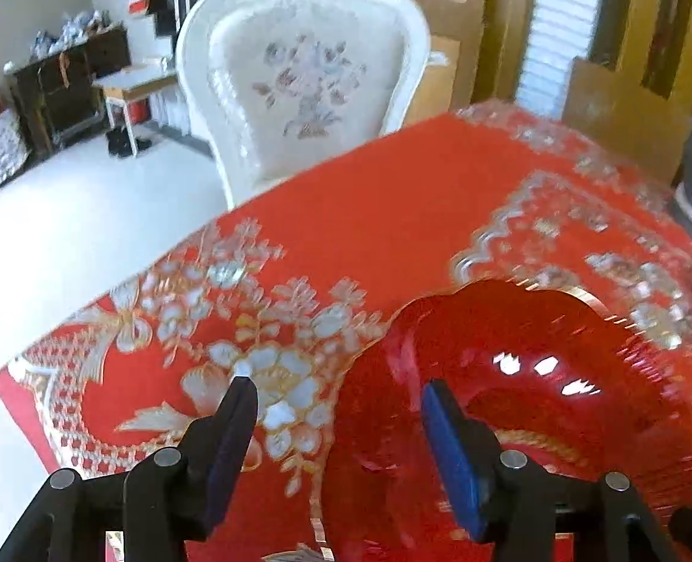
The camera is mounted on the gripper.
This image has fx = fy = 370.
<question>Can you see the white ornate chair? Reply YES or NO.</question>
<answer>YES</answer>
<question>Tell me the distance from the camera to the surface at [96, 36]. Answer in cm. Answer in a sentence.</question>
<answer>The surface at [96, 36] appears at a camera distance of 189.1 cm.</answer>
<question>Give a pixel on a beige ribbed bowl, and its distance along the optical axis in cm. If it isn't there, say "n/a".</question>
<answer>n/a</answer>
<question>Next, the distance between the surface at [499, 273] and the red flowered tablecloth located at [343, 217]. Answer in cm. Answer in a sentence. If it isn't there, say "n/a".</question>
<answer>The Euclidean distance from the surface at [499, 273] to the red flowered tablecloth located at [343, 217] measures 12.8 cm.</answer>
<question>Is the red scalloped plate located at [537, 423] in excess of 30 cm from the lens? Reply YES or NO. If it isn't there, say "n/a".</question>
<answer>NO</answer>
